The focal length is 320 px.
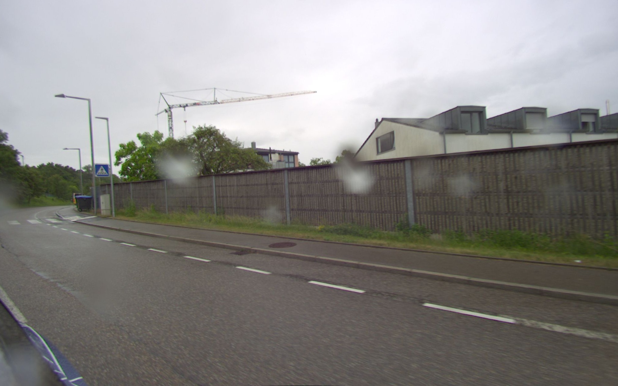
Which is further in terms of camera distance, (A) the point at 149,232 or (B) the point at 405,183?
(A) the point at 149,232

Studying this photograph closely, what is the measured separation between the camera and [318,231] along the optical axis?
10689 mm

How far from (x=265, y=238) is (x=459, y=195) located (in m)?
5.82

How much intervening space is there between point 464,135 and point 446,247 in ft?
40.2

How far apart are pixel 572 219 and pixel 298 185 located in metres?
8.05

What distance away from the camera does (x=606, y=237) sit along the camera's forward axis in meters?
6.41

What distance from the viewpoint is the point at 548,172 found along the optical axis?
287 inches

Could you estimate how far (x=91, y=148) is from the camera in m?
23.0

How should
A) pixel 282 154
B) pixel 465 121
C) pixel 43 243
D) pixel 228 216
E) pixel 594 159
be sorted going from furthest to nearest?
pixel 282 154 → pixel 465 121 → pixel 228 216 → pixel 43 243 → pixel 594 159

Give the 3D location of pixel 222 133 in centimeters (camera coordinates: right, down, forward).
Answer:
(-563, -393, 2224)

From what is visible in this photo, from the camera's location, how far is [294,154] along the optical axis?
4733 centimetres

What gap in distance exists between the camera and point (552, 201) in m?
7.25

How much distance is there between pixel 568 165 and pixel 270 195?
31.2 ft

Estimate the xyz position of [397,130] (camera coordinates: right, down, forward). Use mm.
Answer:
(6280, -4043, 21575)

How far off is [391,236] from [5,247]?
40.5 feet

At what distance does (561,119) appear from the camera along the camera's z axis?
72.3 feet

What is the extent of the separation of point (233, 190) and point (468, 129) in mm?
14946

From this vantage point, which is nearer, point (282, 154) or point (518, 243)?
point (518, 243)

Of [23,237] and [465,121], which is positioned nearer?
[23,237]

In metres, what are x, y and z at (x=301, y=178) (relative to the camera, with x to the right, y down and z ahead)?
(-0.10, -0.50, 12.06)

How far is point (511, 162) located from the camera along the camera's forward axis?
25.5 ft

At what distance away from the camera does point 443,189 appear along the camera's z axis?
8.81 m

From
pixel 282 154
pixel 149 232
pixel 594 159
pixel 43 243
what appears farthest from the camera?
pixel 282 154
